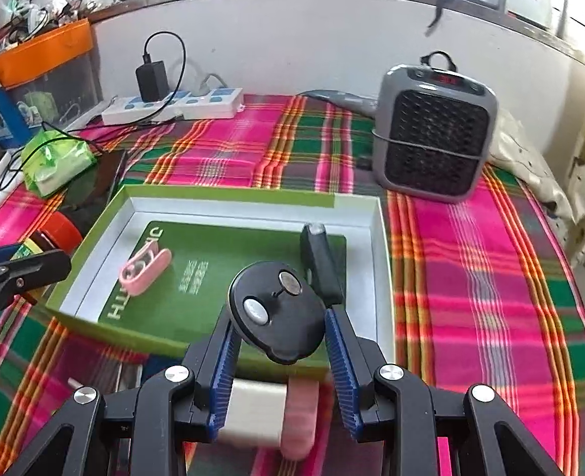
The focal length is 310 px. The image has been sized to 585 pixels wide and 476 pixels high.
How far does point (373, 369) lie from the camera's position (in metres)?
0.08

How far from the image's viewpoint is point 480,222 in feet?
0.93

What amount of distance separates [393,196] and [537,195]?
0.841ft

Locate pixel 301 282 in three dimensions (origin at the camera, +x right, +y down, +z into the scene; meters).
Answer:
(0.003, 0.017, 0.120)

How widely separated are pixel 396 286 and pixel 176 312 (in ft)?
0.55

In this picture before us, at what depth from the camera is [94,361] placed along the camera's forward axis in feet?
0.59

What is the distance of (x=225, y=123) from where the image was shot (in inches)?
16.87

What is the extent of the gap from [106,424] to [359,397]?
0.07m

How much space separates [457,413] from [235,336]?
0.07m

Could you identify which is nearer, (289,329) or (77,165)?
(289,329)

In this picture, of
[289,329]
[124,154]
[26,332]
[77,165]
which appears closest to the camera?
[289,329]

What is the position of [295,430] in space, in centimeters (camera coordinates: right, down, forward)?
(0.2, 9.8, 13.8)

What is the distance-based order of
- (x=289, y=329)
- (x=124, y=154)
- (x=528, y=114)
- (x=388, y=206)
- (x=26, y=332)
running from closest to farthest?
(x=289, y=329)
(x=26, y=332)
(x=388, y=206)
(x=124, y=154)
(x=528, y=114)

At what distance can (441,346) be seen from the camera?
193mm

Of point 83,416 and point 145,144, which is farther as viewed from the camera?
point 145,144

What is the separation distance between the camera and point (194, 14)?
43.5cm

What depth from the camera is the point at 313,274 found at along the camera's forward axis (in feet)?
0.69

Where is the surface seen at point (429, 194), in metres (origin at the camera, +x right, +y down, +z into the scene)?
(0.138, -0.043, 0.290)

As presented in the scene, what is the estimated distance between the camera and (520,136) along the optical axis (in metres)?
0.39

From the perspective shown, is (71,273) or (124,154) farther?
(124,154)

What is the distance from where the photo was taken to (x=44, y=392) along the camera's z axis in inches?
6.10

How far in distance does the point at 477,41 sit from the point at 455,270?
1.347 feet

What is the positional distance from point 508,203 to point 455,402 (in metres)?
0.33
